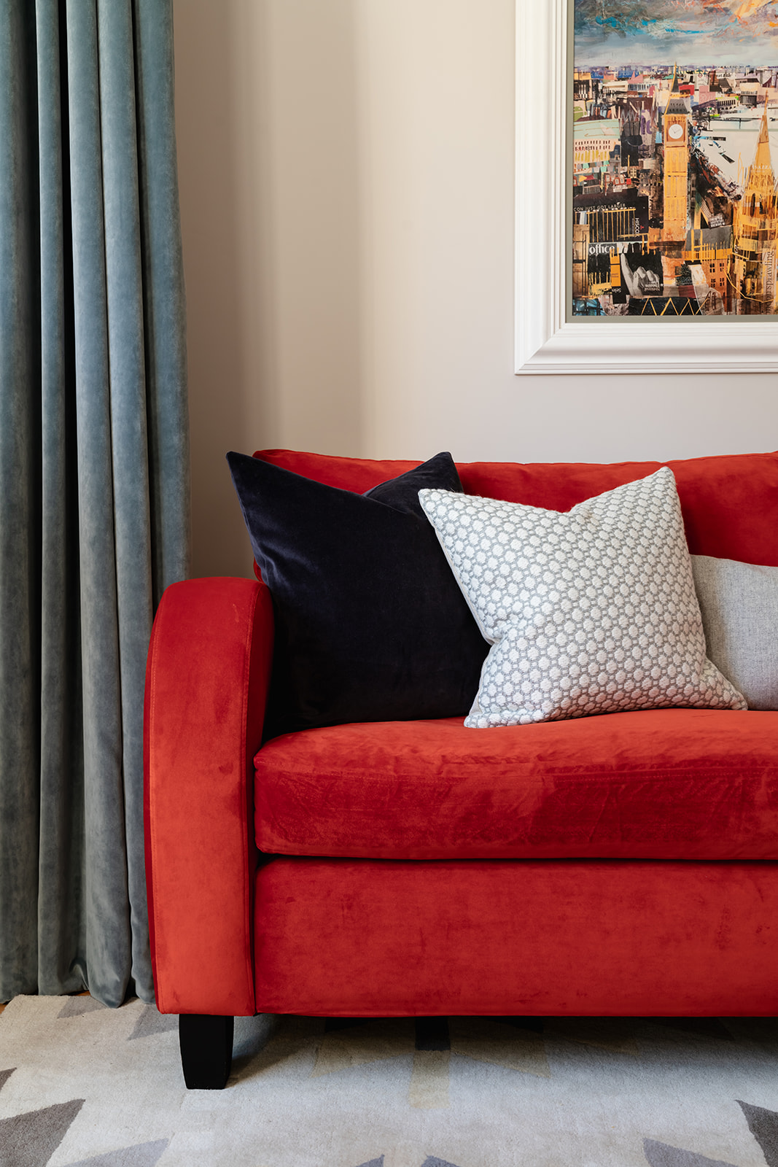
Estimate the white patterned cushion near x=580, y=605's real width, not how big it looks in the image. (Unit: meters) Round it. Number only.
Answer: 0.4
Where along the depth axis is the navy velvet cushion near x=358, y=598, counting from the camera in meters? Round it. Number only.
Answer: 1.6
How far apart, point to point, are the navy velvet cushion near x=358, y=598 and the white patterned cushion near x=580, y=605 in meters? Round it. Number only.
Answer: 0.3
